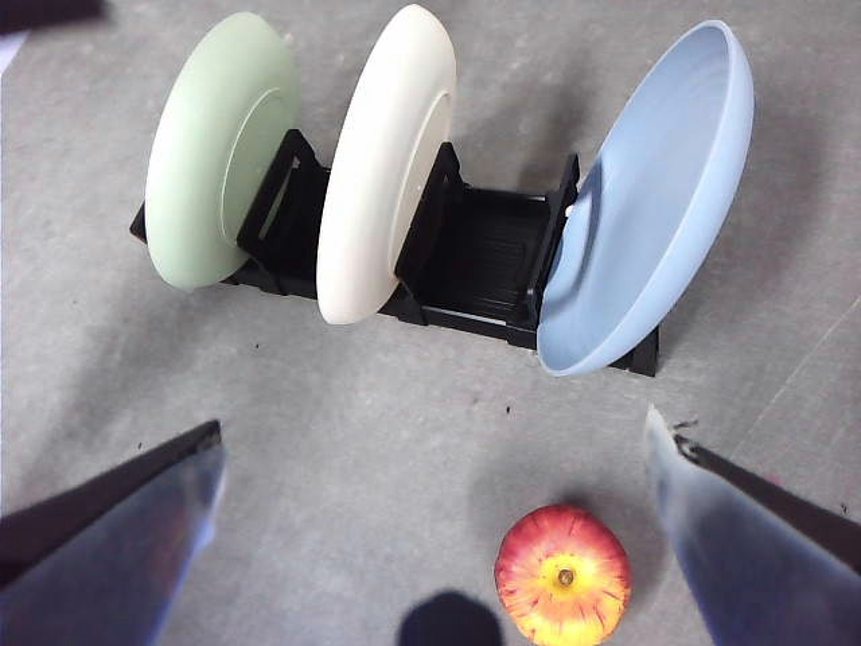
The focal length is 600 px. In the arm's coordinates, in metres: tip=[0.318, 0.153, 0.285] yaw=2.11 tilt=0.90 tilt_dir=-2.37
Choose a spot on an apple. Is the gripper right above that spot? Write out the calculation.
Apple: at (563, 578)
Where the gripper would land: (550, 558)
Gap right in the image ≈ 0.005 m
Gap up in the image ≈ -0.009 m
Image right, in the arm's axes = (cos(yaw), sin(yaw)) = (cos(2.11), sin(2.11)) = (-0.513, 0.858)
Image up, in the arm's axes = (-sin(yaw), cos(yaw)) = (-0.858, -0.513)
Move = gap right · image right + gap up · image up = 0.005 · (-0.513, 0.858) + (-0.009) · (-0.858, -0.513) = (0.005, 0.009) m
Goal = tip + move = (0.318, 0.153) + (0.005, 0.009) = (0.323, 0.162) m
Distance to move = √(0.005² + 0.009²) = 0.010 m
Lined up (within 0.02 m)? 0.010 < 0.02, so yes
